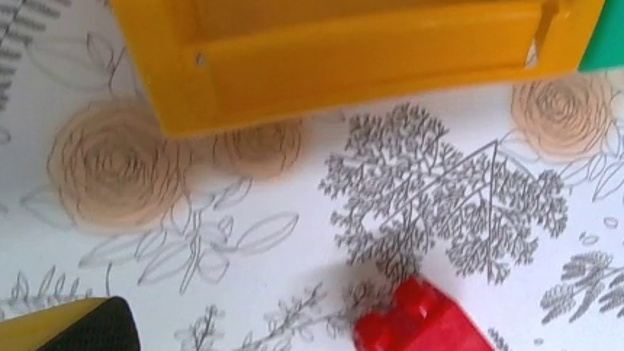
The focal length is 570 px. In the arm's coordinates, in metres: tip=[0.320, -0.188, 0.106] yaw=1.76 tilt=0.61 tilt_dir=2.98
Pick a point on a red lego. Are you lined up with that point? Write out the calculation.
Red lego: pixel (424, 350)
Going straight down, the gripper lands at: (341, 255)
Error right in the picture ≈ 0.020 m
Error up in the picture ≈ -0.023 m
Picture right, in the arm's axes = (cos(yaw), sin(yaw)) = (cos(1.76), sin(1.76)) = (-0.188, 0.982)
Picture up, in the arm's axes = (-sin(yaw), cos(yaw)) = (-0.982, -0.188)
Move = error right · picture right + error up · picture up = 0.020 · (-0.188, 0.982) + (-0.023) · (-0.982, -0.188) = (0.019, 0.024) m
Goal = tip + move = (0.320, -0.188) + (0.019, 0.024) = (0.339, -0.164) m
Distance to move = √(0.019² + 0.024²) = 0.031 m
Lined up (within 0.02 m)? 0.031 ≥ 0.02, so no
